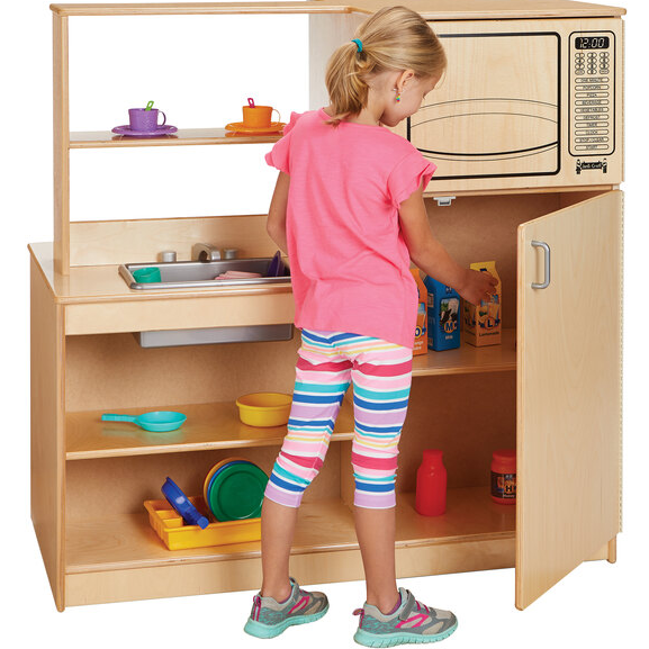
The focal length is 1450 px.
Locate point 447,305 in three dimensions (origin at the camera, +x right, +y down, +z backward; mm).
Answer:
(361, -56, -4265)

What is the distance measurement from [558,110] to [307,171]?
823 millimetres

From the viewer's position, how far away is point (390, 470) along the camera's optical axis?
3712 mm

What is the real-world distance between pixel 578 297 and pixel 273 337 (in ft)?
2.78

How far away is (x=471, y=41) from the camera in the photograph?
12.8 ft

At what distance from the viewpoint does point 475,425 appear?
4610mm

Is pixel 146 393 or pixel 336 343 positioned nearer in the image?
pixel 336 343

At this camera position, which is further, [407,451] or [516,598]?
[407,451]

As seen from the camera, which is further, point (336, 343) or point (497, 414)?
point (497, 414)

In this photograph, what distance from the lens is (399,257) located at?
3654 mm

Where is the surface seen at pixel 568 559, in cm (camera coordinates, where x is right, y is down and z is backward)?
(67, 64, -396)

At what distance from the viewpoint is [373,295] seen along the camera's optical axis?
361cm

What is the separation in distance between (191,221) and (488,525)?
4.15 ft

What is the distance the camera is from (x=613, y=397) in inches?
162

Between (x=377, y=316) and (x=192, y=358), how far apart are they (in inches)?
35.3

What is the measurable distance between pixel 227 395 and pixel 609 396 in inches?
44.7

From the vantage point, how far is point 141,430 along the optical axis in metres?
4.13

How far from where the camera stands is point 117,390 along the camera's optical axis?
4290mm

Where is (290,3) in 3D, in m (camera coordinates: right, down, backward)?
(-0.10, -0.91, -4.10)

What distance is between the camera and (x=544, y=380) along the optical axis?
3740 millimetres

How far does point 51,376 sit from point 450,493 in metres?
1.35
